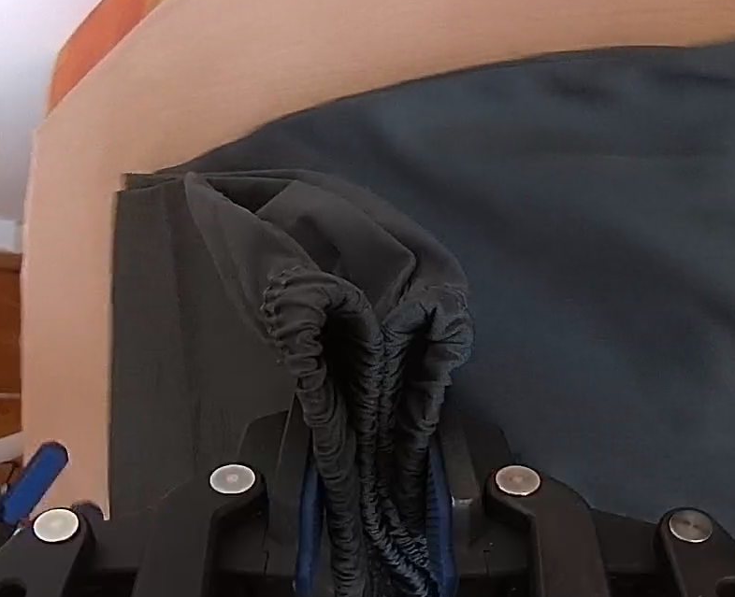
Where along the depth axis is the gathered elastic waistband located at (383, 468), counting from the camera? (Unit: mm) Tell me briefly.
The z-distance from the camera to the gathered elastic waistband located at (383, 468) is 106 millimetres.
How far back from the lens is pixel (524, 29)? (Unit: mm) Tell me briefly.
Along the camera's viewing axis, pixel (524, 29) is 175 millimetres out.
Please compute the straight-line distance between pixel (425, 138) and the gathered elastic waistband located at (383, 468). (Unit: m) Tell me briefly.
The 3D distance between pixel (425, 138) and the gathered elastic waistband located at (383, 468) comes to 0.122 metres.
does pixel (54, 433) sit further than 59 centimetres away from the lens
No.
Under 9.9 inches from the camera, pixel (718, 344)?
Yes.
